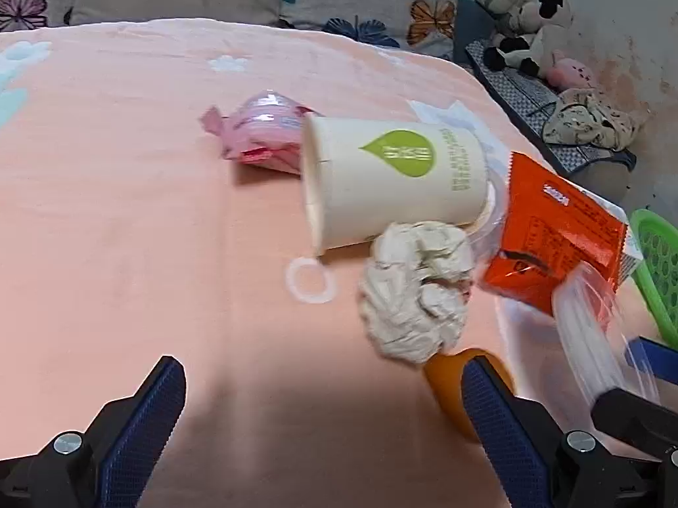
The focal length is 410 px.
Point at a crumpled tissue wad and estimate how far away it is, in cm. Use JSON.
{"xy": [415, 296], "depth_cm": 16.4}
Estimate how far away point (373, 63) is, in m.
0.439
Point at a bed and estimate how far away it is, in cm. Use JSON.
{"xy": [58, 268], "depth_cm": 17.4}
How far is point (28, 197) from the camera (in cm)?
19.9
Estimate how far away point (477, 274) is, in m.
0.236
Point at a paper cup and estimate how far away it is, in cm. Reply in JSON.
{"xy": [394, 183], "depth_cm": 16.8}
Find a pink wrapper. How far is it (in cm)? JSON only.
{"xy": [265, 130], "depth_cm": 22.3}
